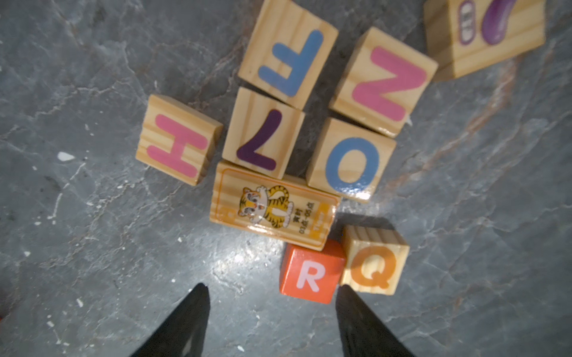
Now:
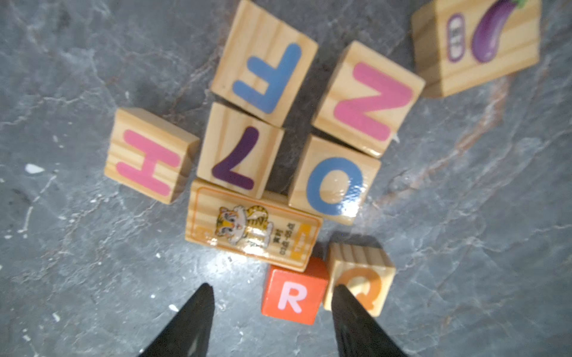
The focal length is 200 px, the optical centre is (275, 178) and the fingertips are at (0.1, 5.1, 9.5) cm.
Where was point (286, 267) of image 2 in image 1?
[306, 246]
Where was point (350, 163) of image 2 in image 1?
[368, 143]
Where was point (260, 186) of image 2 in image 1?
[282, 166]
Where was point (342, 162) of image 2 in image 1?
[359, 142]
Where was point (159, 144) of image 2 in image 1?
[188, 127]
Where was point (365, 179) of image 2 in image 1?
[381, 159]
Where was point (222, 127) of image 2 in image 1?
[247, 111]
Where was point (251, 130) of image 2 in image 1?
[275, 113]
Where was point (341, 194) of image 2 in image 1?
[359, 174]
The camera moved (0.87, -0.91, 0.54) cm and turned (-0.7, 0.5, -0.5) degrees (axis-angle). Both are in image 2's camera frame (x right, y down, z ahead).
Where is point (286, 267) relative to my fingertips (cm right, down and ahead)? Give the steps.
Same point in image 1: (306, 246)
Lens distortion: small
With the camera's turn undone = (306, 246) rotated by (0.7, -0.5, 0.5) degrees = (304, 243)
Shift in y = 243 - 267 = -24 px
Pixels from centre = 243 - 178 = 65 px
Depth = (focal length * move down - pixels from centre * move ahead) / shift = (200 * (-0.91) - 65 * 0.54) / (-24) = (-182 - 35.1) / (-24) = -217.1 / (-24) = 9.0 cm
Right of the camera ≈ 0.5 cm
Down from the camera ≈ 3.7 cm
From the fingertips = (right, down, depth) - fingertips = (0.5, 3.7, 9.0) - (0.1, 5.1, 9.5) = (0.4, -1.4, -0.5) cm
Would closing now pinch that exact spot? maybe
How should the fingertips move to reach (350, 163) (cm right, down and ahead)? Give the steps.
Same point in image 1: (368, 143)
Lens distortion: small, but non-square pixels can throw off triangulation
Estimated depth ≈ 8.1 cm
Right of the camera = (x - centre x) * depth / focal length = (350 - 275) * 8.1 / 200 = 3.0 cm
Down from the camera = (y - centre y) * depth / focal length = (163 - 178) * 8.1 / 200 = -0.6 cm
From the fingertips = (right, down, depth) - fingertips = (3.0, -0.6, 8.1) - (0.1, 5.1, 9.5) = (2.9, -5.7, -1.4) cm
Would closing now pinch that exact spot? no
